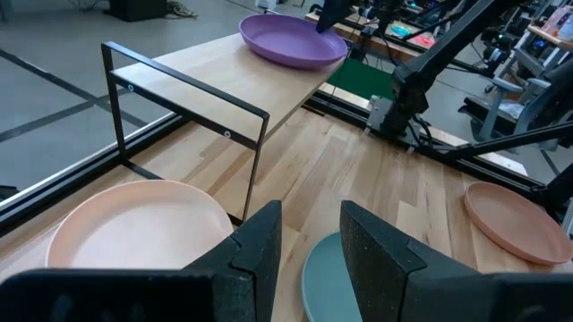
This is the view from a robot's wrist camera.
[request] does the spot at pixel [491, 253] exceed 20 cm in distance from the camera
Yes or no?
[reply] Yes
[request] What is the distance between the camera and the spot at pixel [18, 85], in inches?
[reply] 72.9 in
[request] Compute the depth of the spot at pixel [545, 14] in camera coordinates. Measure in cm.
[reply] 355.2 cm
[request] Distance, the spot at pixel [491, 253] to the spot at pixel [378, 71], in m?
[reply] 1.307 m
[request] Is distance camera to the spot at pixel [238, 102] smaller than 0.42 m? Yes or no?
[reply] Yes
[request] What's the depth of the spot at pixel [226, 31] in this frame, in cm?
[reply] 371.2 cm
